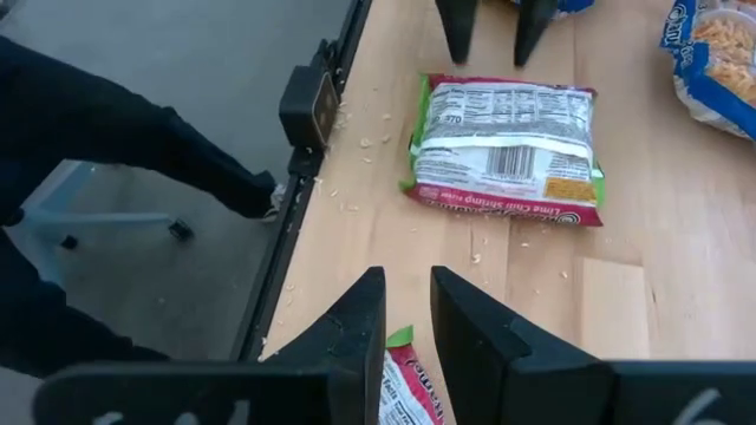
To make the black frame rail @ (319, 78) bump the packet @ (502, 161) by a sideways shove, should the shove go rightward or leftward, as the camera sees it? rightward
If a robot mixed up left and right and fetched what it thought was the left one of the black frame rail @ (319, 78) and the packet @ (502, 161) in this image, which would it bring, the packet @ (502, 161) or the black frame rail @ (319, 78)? the packet
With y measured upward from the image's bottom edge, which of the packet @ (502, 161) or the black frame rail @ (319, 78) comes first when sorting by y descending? the black frame rail
